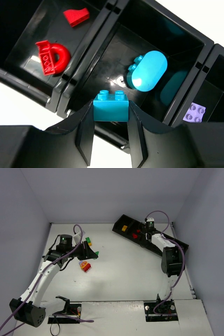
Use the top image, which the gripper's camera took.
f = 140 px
Question: Hey, is the hand aimed at the red arch-shaped brick seen at (52, 57) to within about 30 mm?
Answer: no

Question: The pale purple four-stud brick seen at (195, 112): left or right of the hand? Answer in a sentence.
Answer: Horizontally, the pale purple four-stud brick seen at (195, 112) is offset from the gripper to the right.

Question: Could you work out how far sideways the hand needs to shift to line up with the red wedge brick seen at (76, 16)? Answer in a sentence.
Answer: In the left-right direction, the red wedge brick seen at (76, 16) is displaced from the claw by 51 mm to the left.

Question: Say whether the arm needs to shift left or right to align with the rounded teal-blue oval brick seen at (148, 70). Answer in a sentence.
Answer: To bring the tool in line with the rounded teal-blue oval brick seen at (148, 70), nudge it right.

Question: The long black plastic tray seen at (90, 49) sideways from the fingers: how far? Answer in a sentence.
Answer: Lining my fingers up with the long black plastic tray seen at (90, 49) takes a sideways move of 21 mm to the left.

Question: How far must the jaws travel forward to reach the level of the red wedge brick seen at (76, 16)? Answer in a sentence.
Answer: Measured along the approach axis, the fingertips are short of the red wedge brick seen at (76, 16) by 122 mm.

Question: distance camera the long black plastic tray seen at (90, 49)
Answer in a sentence.
Answer: Measured from the camera, the long black plastic tray seen at (90, 49) is 144 mm away.

Question: In gripper-forward terms, how far away is the red arch-shaped brick seen at (52, 57) from the tips? Answer in a sentence.
Answer: Along the gripper's pointing direction, the red arch-shaped brick seen at (52, 57) lies ahead of the fingertips by 76 mm.

